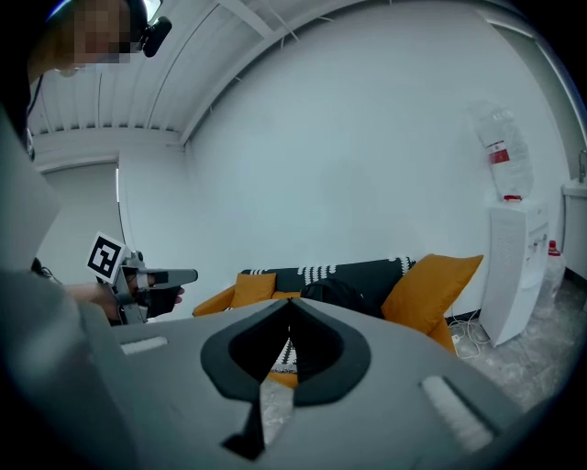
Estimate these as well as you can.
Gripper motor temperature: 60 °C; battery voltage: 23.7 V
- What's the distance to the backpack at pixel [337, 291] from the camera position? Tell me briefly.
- The depth is 57 cm.
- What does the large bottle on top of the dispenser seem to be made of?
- Clear plastic
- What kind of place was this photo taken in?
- An indoor room with white walls
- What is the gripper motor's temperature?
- 60 °C
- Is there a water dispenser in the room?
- Yes, on the right
